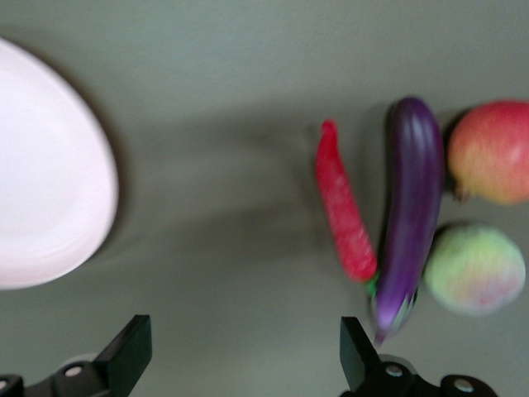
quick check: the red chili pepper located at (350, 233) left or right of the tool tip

Right.

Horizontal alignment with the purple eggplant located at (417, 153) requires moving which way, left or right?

Right.

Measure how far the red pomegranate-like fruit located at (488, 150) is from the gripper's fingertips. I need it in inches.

Around 8.5 inches.

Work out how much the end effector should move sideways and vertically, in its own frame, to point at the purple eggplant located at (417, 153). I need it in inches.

5.0 inches to the right, then 3.6 inches up.

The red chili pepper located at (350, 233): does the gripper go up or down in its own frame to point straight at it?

Up.

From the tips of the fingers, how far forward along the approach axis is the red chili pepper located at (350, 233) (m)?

Around 0.120 meters.

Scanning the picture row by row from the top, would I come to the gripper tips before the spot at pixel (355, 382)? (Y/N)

Y.

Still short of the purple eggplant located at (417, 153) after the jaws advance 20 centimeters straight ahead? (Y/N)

N.

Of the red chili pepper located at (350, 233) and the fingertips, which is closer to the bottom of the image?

The fingertips.

